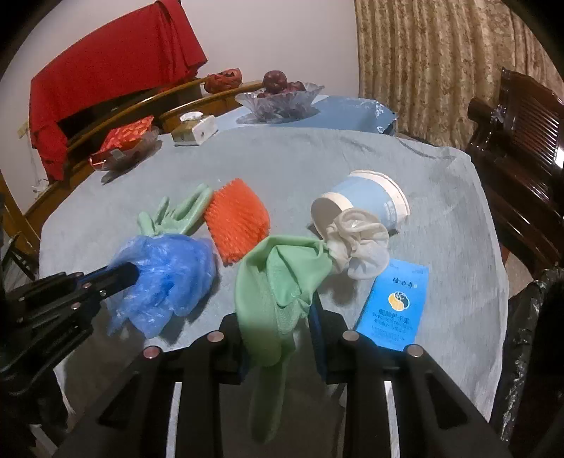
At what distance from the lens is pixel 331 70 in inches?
63.96

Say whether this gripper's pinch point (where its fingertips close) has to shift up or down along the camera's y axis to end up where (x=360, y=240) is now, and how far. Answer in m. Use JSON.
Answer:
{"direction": "up", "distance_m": 0.036}

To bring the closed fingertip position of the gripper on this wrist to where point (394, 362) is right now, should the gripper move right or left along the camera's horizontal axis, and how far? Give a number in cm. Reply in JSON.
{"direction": "right", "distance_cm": 4.1}

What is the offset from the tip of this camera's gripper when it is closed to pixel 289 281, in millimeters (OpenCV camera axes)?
(3, -17, -26)

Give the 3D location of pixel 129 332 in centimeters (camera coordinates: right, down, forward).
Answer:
(-14.9, 9.0, 15.8)

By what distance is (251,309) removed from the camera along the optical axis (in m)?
0.081

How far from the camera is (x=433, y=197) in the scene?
225mm

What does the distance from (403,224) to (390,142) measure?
0.202m

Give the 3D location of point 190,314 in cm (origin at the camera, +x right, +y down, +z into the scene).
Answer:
(-8.0, 6.4, 16.9)

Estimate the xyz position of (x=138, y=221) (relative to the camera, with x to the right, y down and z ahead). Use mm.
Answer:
(-175, -23, 222)

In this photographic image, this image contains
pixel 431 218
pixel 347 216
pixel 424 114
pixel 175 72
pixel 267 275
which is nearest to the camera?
pixel 267 275

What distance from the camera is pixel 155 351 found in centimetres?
6.4

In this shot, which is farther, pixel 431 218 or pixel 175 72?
pixel 175 72

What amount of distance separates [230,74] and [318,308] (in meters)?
1.483

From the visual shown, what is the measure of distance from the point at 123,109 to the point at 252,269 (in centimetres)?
143.3

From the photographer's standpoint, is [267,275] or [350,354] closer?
[350,354]

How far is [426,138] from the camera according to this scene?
5.120 feet

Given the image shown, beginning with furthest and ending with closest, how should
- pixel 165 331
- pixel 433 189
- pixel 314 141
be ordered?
pixel 314 141
pixel 433 189
pixel 165 331

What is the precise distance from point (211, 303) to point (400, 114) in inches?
91.92

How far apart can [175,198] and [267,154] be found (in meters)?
0.175

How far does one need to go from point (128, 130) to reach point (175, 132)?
20.7 centimetres

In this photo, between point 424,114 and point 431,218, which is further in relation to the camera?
point 424,114

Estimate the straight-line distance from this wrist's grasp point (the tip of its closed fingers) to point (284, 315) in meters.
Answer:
0.035

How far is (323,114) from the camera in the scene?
1.844 ft

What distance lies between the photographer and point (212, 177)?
34.1 centimetres

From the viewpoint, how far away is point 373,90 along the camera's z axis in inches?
69.12

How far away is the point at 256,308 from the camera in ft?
0.272
